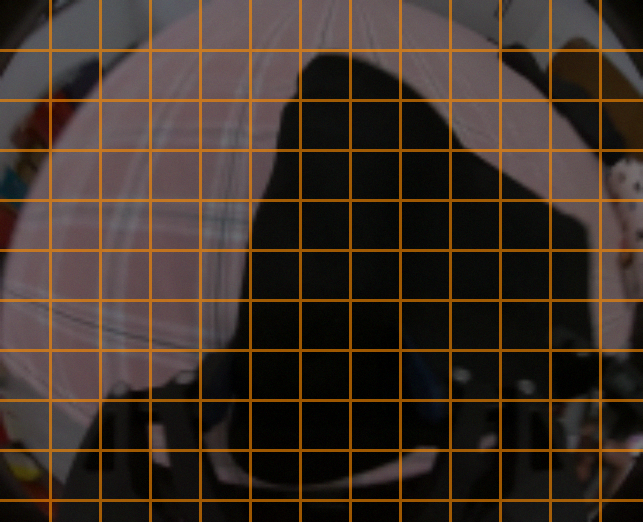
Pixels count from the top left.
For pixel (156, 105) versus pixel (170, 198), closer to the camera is pixel (170, 198).
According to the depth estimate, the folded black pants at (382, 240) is 14 centimeters from the camera.
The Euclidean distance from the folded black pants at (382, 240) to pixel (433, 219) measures 5 centimeters.
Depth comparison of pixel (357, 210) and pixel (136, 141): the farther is pixel (136, 141).
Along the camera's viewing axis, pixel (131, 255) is 13 centimeters out.
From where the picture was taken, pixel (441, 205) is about 16 centimeters away.
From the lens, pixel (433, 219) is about 16 centimeters away.
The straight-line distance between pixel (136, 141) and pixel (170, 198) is 9 centimeters.
